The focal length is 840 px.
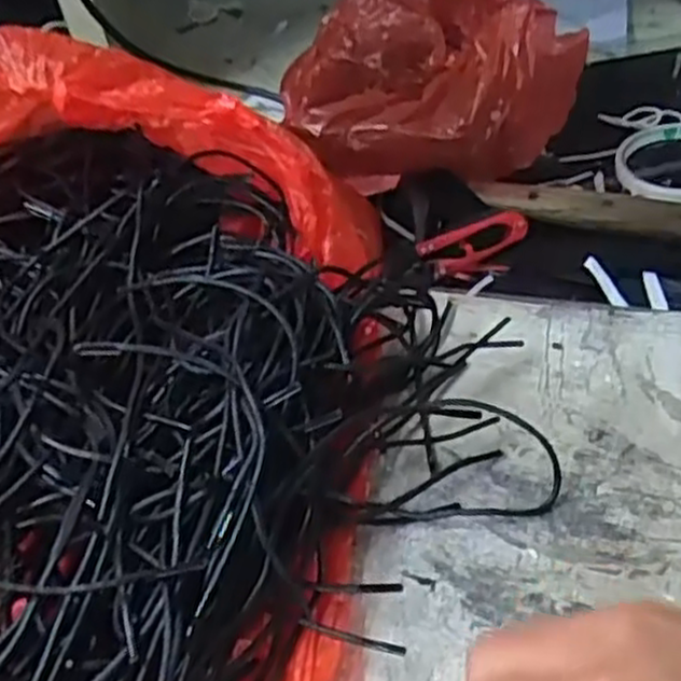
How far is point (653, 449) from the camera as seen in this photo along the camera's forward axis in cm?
33.5

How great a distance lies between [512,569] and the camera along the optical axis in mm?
306

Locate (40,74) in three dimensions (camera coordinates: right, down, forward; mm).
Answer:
(-124, -111, 370)

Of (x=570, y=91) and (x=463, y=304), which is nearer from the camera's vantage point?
(x=463, y=304)

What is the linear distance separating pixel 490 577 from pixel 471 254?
0.711 ft

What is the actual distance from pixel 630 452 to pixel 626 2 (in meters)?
0.458

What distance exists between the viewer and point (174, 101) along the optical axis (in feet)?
1.251

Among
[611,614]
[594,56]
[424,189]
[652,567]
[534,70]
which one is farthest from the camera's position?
[594,56]

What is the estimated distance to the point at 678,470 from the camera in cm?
32.6

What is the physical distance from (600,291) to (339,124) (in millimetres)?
172

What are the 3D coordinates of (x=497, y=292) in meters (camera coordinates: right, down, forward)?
(0.087, -0.026, 0.456)

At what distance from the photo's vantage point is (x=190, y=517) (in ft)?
0.932

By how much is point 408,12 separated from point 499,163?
0.164 metres

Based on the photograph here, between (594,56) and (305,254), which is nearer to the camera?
(305,254)

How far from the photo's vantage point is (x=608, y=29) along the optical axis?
678mm

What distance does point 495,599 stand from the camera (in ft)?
0.978

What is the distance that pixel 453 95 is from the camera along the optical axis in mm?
483

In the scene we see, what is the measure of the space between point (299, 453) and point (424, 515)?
57mm

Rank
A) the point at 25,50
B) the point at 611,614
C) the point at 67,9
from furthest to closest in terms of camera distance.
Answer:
the point at 67,9
the point at 25,50
the point at 611,614

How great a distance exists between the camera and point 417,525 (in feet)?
1.065

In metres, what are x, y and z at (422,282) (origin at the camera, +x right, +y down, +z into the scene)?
(0.046, -0.031, 0.456)

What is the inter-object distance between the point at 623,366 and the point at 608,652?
0.584ft
